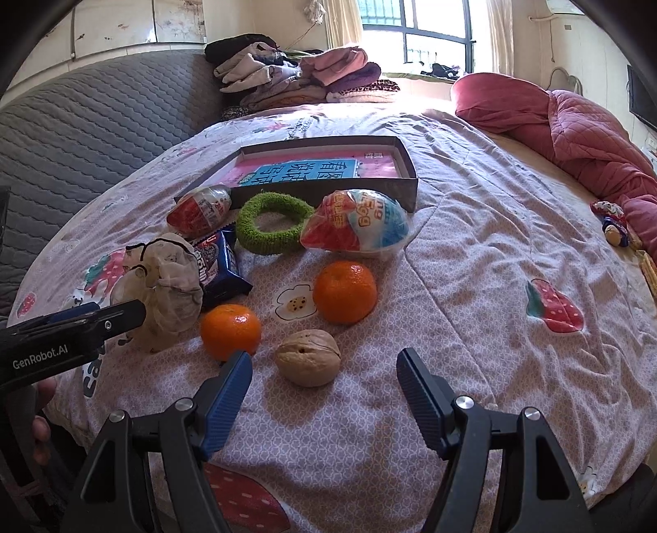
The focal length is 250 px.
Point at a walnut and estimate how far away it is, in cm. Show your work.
Location: (306, 358)
Endpoints: (274, 358), (340, 358)
Size in pixels = 340 - 274 = 66 px
True size: about 3.5 cm
Distance from the camera = focal length * true size / size in pixels = 250 * 3.5 / 66 = 13.3 cm
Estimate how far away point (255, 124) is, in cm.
68.9
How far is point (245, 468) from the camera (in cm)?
9.6
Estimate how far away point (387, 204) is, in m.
0.166
